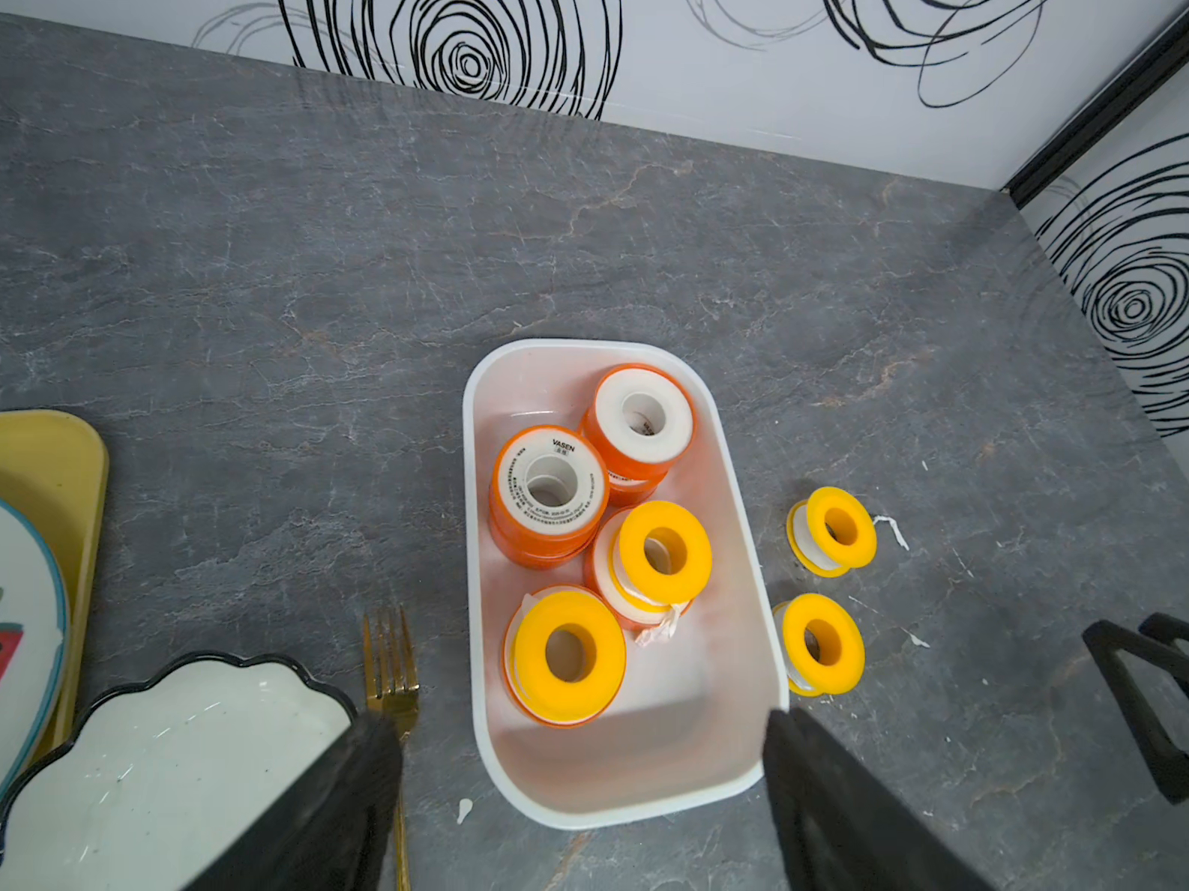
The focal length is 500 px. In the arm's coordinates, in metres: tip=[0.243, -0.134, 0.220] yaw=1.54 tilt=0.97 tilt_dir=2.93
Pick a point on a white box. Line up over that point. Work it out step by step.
White box: pixel (643, 762)
Going straight down, the gripper lands at: (495, 726)
Offset right in the image ≈ 0.092 m
Offset up in the image ≈ -0.017 m
Image right, in the arm's axes = (cos(yaw), sin(yaw)) = (cos(1.54), sin(1.54)) = (0.031, 1.000)
Image up, in the arm's axes = (-sin(yaw), cos(yaw)) = (-1.000, 0.031)
Move = offset right × image right + offset up × image up = 0.092 × (0.031, 1.000) + (-0.017) × (-1.000, 0.031) = (0.020, 0.091) m
Target = tip + move = (0.243, -0.134) + (0.020, 0.091) = (0.263, -0.043) m
Distance to move = √(0.020² + 0.091²) = 0.093 m
Lined up to begin with (within 0.02 m)? 0.093 ≥ 0.02, so no
